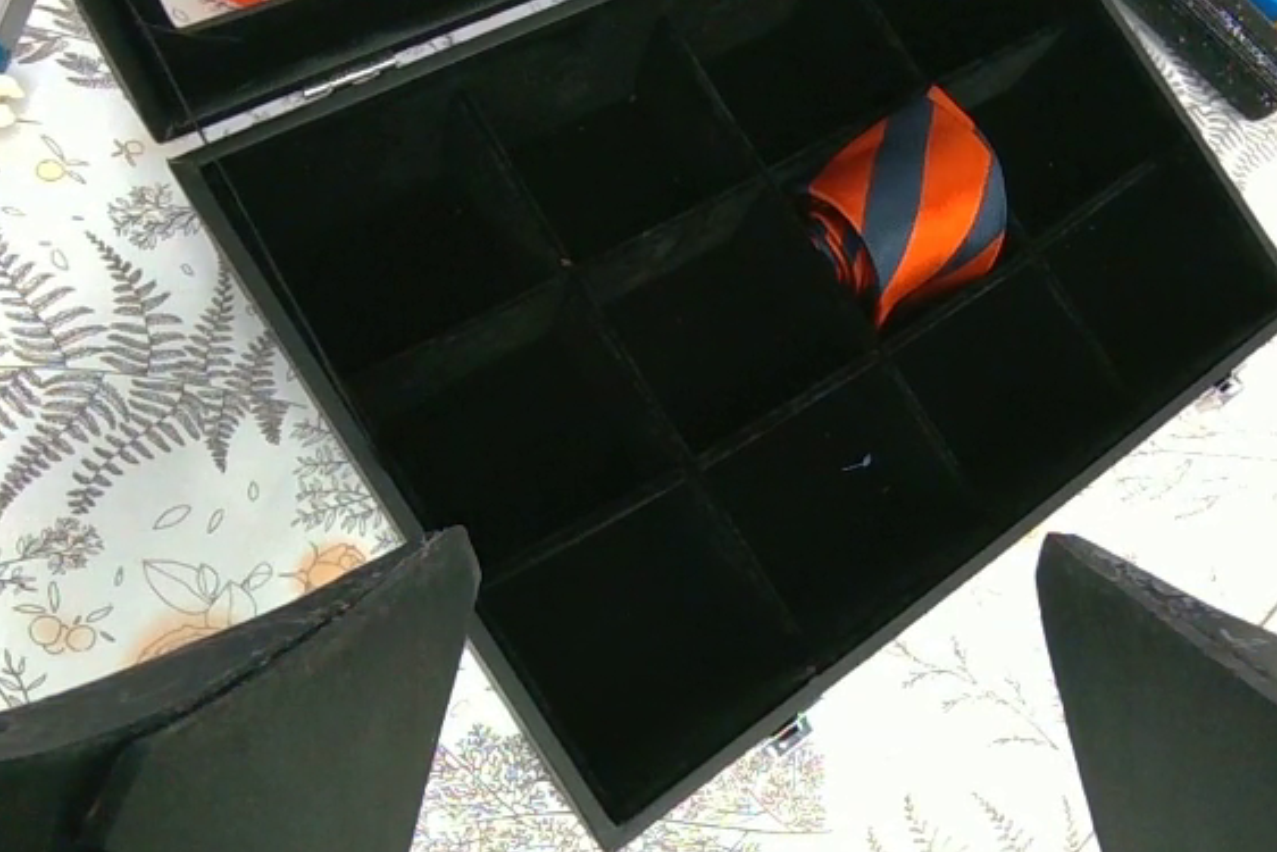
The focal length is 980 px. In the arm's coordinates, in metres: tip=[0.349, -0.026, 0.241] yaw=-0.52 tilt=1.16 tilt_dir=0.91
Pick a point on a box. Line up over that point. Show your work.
Box: pixel (653, 478)
Where the gripper would land: (568, 633)
Gap right in the picture ~ 0.024 m
Gap up in the picture ~ 0.054 m
Picture right, in the arm's axes = (cos(yaw), sin(yaw)) = (cos(-0.52), sin(-0.52)) = (0.868, -0.497)
Picture up, in the arm's axes = (-sin(yaw), cos(yaw)) = (0.497, 0.868)
Move = gap right * picture right + gap up * picture up = 0.024 * (0.868, -0.497) + 0.054 * (0.497, 0.868) = (0.048, 0.035) m
New position = tip + move = (0.349, -0.026) + (0.048, 0.035) = (0.397, 0.009) m
Distance to move = sqrt(0.048**2 + 0.035**2) = 0.059 m
Lined up before the move (within 0.02 m)? 0.059 >= 0.02, so no
